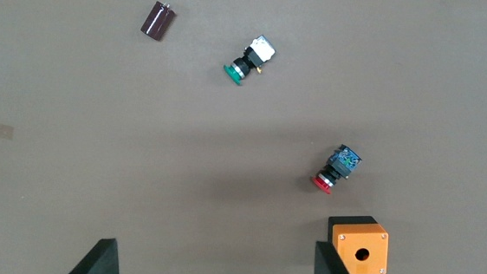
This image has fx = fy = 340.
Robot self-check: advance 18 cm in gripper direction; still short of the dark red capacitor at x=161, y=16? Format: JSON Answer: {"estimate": true}
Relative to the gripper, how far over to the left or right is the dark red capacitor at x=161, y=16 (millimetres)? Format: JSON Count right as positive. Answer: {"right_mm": -105}
